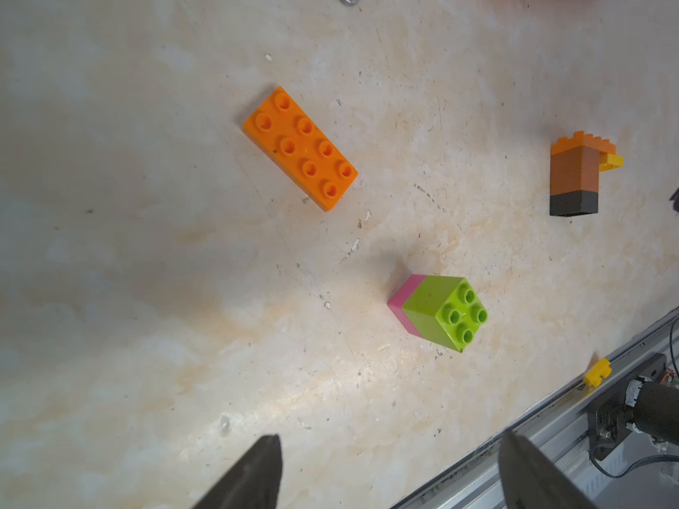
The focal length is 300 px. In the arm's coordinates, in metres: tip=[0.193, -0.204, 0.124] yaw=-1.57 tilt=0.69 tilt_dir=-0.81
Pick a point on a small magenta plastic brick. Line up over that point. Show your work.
Small magenta plastic brick: at (396, 304)
Going straight down, the gripper lands at: (293, 355)
Gap right in the picture ≈ 0.068 m
Gap up in the picture ≈ 0.027 m
Picture right, in the arm's axes = (cos(yaw), sin(yaw)) = (cos(-1.57), sin(-1.57)) = (0.001, -1.000)
Picture up, in the arm's axes = (-sin(yaw), cos(yaw)) = (1.000, 0.001)
Move = gap right × picture right + gap up × picture up = 0.068 × (0.001, -1.000) + 0.027 × (1.000, 0.001) = (0.027, -0.068) m
New position = tip + move = (0.193, -0.204) + (0.027, -0.068) = (0.220, -0.272) m
Length of the move = √(0.027² + (-0.068)²) = 0.073 m
Lined up already (within 0.02 m)? 0.073 ≥ 0.02, so no
